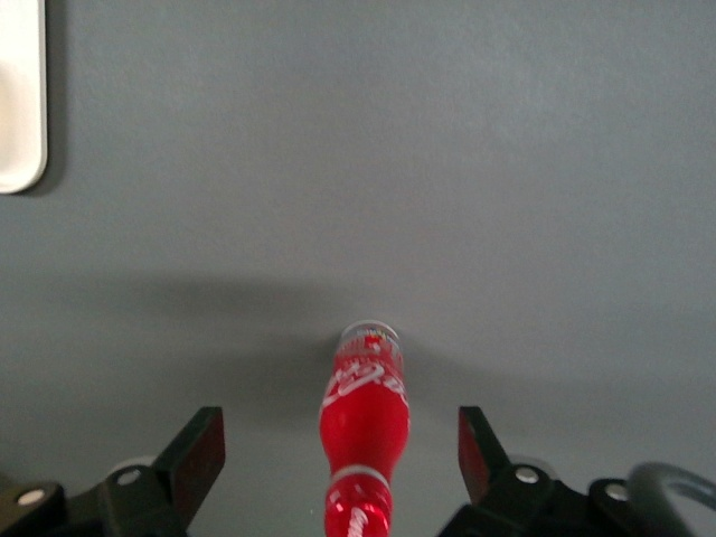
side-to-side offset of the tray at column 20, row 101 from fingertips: left by 23.5 cm
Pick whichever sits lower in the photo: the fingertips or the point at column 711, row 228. the fingertips
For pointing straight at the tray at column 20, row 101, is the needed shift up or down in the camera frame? up
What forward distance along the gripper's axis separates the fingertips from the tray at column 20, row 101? 16.9 cm
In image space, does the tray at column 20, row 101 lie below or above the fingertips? above
